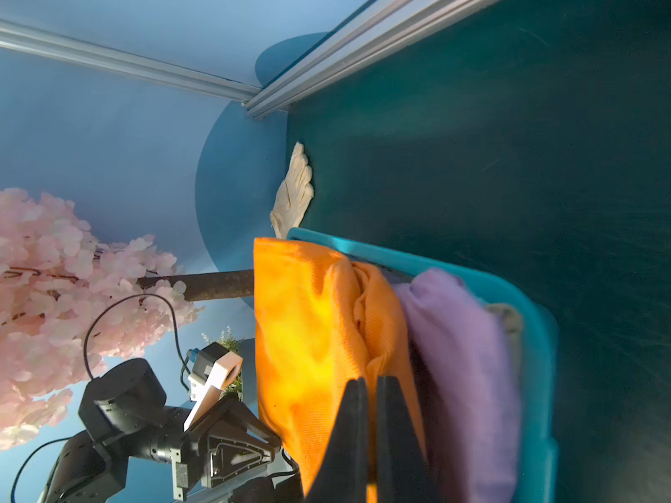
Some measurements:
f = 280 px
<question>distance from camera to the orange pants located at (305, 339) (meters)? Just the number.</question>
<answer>0.28</answer>
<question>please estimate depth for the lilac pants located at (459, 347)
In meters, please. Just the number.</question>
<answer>0.12</answer>
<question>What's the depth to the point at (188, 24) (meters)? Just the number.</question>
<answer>0.41</answer>
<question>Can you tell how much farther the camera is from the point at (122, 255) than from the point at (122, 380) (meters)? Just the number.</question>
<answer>0.16</answer>
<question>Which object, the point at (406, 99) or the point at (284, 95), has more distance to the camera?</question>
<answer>point at (284, 95)</answer>
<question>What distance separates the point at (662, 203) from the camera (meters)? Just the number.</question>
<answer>0.15</answer>
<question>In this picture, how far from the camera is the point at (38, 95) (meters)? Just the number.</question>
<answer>0.54</answer>
